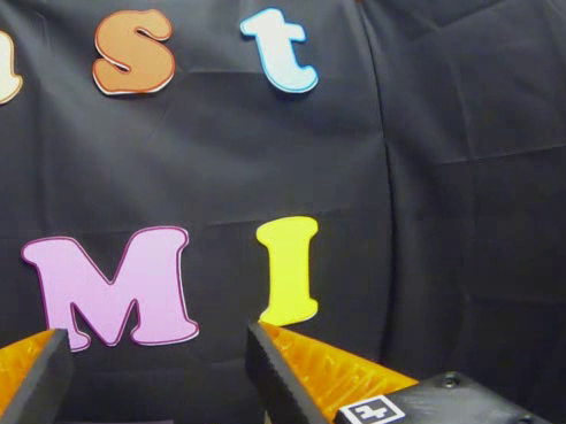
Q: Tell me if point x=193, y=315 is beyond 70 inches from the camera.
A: No
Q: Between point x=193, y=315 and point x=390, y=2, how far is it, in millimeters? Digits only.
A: 1131
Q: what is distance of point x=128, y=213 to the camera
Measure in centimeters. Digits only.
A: 72.1
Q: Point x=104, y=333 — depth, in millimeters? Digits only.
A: 685
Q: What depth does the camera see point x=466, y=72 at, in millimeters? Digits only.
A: 804
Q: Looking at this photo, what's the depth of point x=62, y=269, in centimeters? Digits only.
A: 65.5
